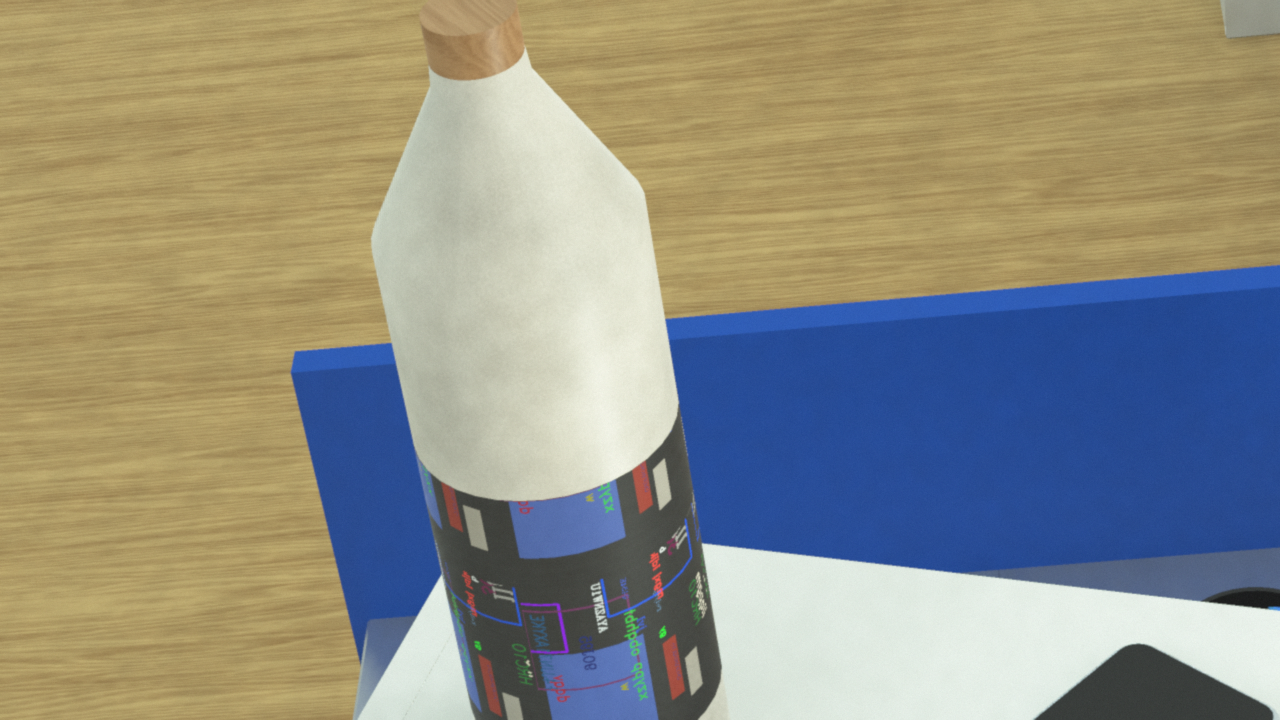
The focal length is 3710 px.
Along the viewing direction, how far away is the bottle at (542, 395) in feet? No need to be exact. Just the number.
4

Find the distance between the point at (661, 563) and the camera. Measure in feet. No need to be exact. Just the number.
4

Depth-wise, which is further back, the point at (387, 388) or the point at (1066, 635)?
point at (387, 388)

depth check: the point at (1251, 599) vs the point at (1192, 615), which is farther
point at (1251, 599)

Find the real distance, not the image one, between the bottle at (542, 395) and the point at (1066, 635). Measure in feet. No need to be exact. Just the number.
1

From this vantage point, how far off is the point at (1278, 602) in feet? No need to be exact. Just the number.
6

